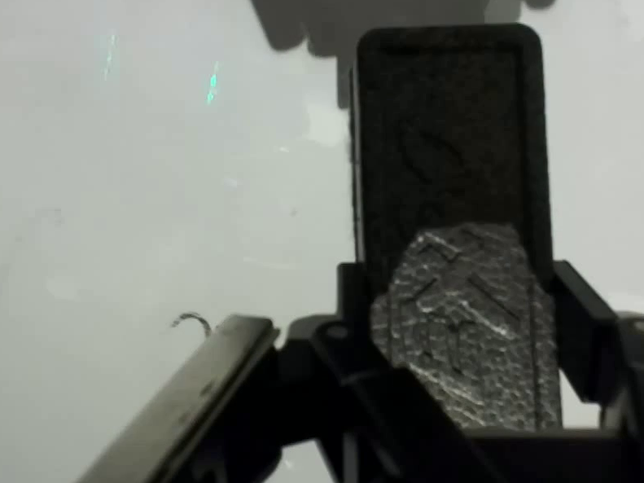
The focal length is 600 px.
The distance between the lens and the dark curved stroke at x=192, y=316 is 233 millimetres.
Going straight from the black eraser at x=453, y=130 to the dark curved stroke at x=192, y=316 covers 130 millimetres.
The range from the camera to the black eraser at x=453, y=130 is 151 millimetres.
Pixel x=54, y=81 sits 233 millimetres from the camera.
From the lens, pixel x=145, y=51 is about 236 millimetres away.
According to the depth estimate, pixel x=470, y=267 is 147 millimetres from the camera.
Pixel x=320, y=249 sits 239 millimetres from the camera.
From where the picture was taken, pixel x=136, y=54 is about 236 millimetres away.
